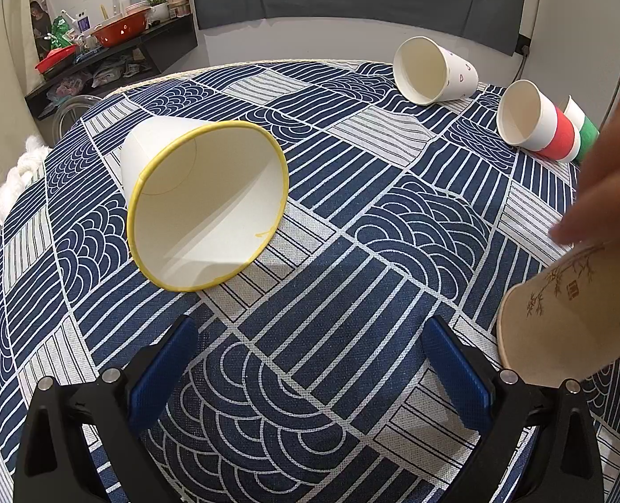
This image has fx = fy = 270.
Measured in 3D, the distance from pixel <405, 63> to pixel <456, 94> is 6.4 cm.
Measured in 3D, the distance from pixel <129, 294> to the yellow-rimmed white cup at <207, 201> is 6.8 cm.
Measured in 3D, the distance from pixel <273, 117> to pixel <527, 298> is 22.7 cm.
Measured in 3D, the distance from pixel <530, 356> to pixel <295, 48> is 98.1 cm.
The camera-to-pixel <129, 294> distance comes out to 12.2 cm.
